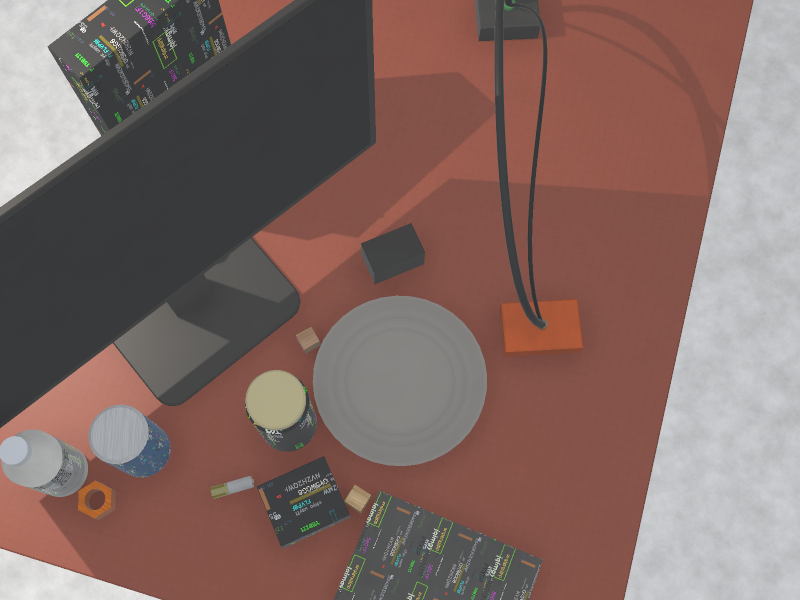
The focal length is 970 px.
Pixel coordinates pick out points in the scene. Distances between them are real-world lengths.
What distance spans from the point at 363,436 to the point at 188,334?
0.840 ft

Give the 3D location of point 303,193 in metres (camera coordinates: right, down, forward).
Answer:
(-0.116, -0.128, 1.165)

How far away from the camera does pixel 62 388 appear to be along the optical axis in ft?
3.951

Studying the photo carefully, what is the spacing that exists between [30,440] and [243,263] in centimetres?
34.4

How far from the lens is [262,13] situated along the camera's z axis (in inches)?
54.00

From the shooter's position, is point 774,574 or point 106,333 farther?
point 774,574

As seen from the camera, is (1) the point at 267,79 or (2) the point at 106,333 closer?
(1) the point at 267,79

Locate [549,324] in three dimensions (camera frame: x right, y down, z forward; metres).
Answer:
(0.186, 0.031, 1.208)

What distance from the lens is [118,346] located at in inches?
47.68

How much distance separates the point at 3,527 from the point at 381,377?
485mm

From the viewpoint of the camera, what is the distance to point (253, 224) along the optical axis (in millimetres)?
1134

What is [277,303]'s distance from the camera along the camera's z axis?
4.037 ft

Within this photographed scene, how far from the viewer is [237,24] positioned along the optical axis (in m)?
1.366

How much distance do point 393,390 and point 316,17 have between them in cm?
49.9

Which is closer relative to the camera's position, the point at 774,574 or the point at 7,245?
the point at 7,245

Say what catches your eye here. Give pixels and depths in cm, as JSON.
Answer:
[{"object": "plate", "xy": [399, 380], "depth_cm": 120.8}, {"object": "block", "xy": [357, 499], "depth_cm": 114.4}]

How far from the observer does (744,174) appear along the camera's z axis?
7.397ft

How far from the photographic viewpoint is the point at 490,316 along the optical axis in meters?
1.239
